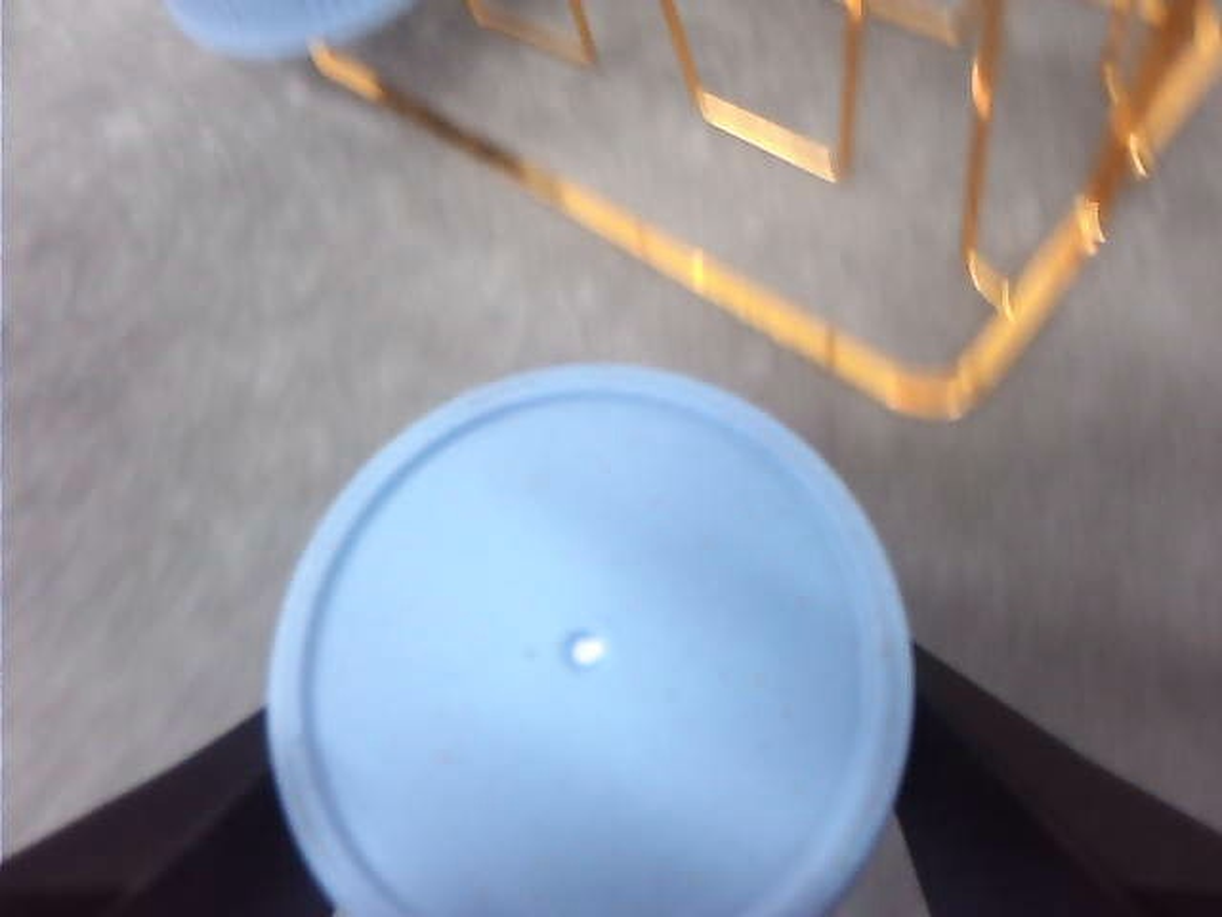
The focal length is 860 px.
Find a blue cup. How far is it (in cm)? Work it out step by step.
Location: (592, 663)
Edge pixels: (275, 641), (907, 641)
Span in pixels = 907 − 275 = 632 px
Real span ≈ 6.0 cm
Distance = focal length × real span ÷ span in pixels = 860 × 6.0 ÷ 632 = 8.2 cm
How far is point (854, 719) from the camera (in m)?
0.079
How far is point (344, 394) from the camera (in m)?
0.224
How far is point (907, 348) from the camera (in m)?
0.196
